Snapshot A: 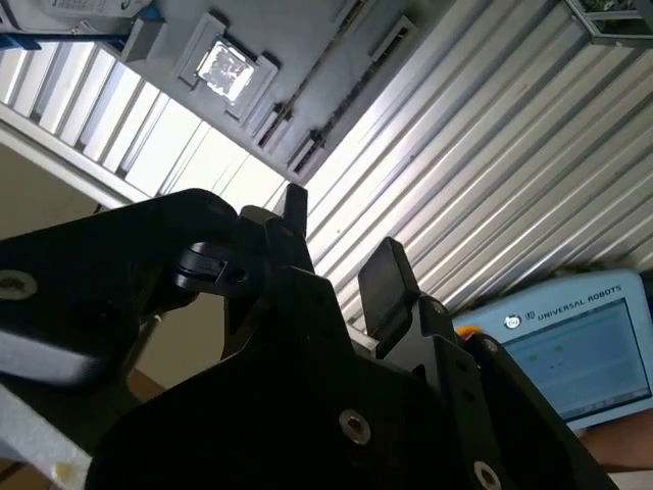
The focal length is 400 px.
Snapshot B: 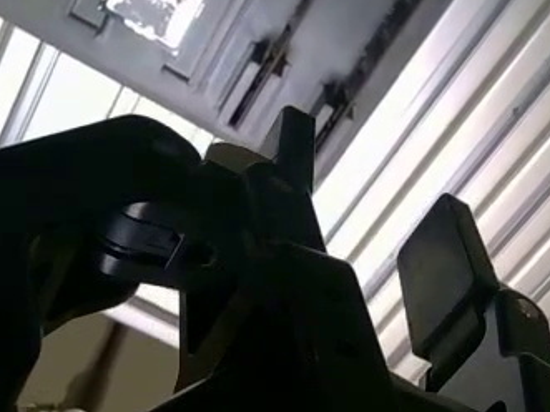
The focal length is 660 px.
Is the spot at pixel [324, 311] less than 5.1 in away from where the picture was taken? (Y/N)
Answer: Y.
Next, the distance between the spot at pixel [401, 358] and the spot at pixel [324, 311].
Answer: 12.3 in.
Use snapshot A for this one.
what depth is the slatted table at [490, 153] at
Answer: 14.0 in.
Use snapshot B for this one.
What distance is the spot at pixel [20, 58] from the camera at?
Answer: 12.3 in.
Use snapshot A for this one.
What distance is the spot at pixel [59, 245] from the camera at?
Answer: 2.9 in.
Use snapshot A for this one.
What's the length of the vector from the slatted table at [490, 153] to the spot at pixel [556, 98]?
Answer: 2.6 in.
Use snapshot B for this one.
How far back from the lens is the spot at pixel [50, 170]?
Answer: 3.7 in.
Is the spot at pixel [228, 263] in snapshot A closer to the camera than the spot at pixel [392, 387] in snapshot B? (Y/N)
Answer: N.
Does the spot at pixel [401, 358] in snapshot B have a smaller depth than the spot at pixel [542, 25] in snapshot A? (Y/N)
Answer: N.
